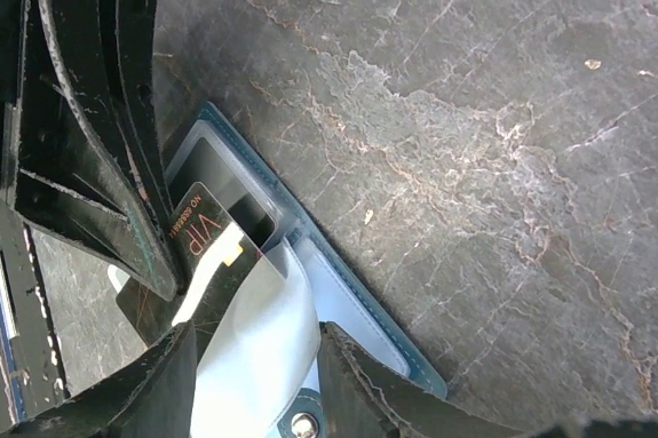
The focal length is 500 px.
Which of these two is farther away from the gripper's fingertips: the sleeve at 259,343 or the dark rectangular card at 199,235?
the dark rectangular card
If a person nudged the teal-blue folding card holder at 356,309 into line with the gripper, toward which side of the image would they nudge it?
left
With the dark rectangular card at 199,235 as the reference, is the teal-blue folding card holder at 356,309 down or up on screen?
down
